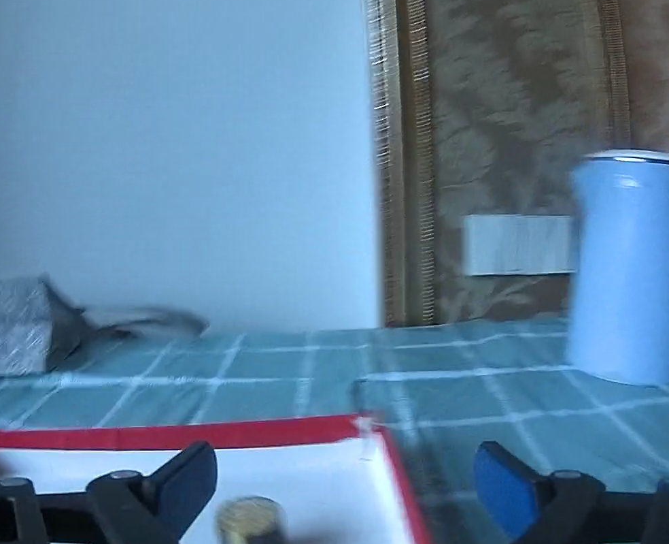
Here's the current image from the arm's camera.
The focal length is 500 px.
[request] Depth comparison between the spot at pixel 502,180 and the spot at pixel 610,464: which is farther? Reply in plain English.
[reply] Between the spot at pixel 610,464 and the spot at pixel 502,180, the one that lies farther from the camera is the spot at pixel 502,180.
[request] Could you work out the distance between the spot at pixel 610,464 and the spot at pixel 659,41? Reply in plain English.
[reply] Measured point to point, the spot at pixel 610,464 and the spot at pixel 659,41 are 33.2 inches apart.
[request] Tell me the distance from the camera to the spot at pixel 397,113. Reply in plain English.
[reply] The spot at pixel 397,113 sits 27.7 inches from the camera.
